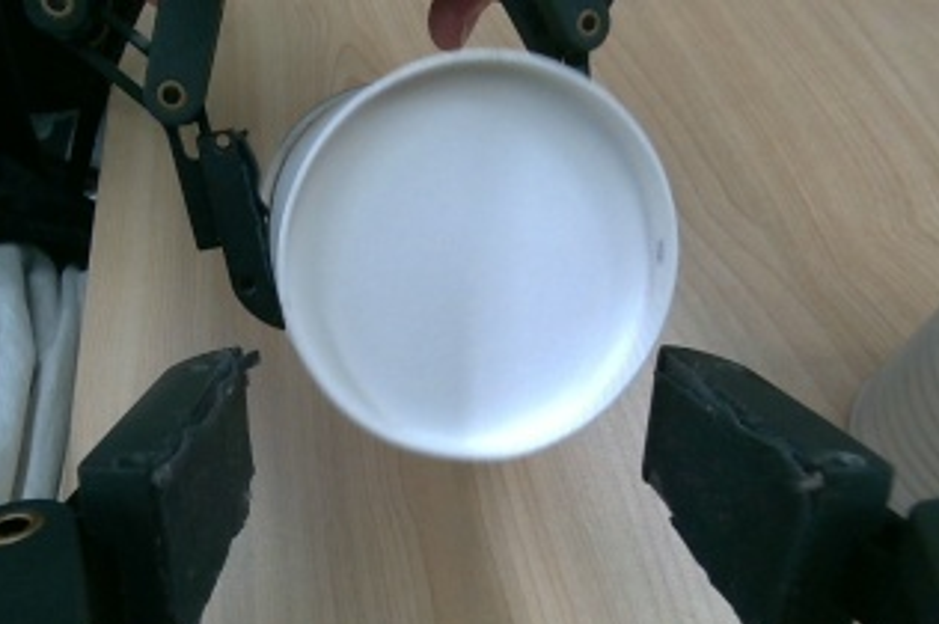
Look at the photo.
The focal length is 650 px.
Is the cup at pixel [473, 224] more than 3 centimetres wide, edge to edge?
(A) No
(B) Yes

B

